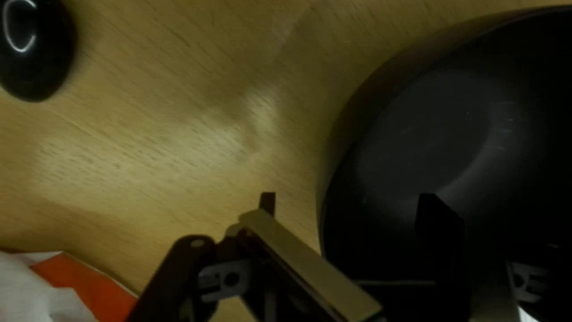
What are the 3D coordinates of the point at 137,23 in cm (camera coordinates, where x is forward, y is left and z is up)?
(15.2, 6.9, 6.5)

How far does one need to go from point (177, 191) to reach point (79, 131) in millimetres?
61

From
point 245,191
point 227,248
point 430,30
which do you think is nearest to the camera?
point 227,248

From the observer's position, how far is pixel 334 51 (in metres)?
0.17

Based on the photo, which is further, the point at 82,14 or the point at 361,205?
the point at 361,205

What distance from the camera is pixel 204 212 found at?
212 mm

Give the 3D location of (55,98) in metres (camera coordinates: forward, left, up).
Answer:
(0.163, 0.115, 0.032)

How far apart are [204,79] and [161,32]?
2.9cm

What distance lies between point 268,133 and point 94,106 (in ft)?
0.30

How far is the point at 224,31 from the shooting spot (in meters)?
0.16

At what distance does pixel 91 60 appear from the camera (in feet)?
0.51

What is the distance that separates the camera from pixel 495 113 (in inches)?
7.47

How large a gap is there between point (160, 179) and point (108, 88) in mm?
58

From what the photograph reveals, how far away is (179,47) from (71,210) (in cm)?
11.9

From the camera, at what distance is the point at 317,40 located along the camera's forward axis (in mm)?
170

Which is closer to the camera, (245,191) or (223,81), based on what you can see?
(223,81)

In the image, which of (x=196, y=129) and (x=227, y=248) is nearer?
(x=227, y=248)

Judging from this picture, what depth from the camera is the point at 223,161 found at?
0.20 metres

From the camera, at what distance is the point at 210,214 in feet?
0.70

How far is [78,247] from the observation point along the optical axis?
20.9 cm

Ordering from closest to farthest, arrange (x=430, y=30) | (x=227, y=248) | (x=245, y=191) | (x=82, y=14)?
(x=227, y=248)
(x=82, y=14)
(x=430, y=30)
(x=245, y=191)

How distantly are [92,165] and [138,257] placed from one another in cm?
7.4

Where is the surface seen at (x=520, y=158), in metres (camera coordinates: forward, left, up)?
(0.196, -0.140, 0.003)
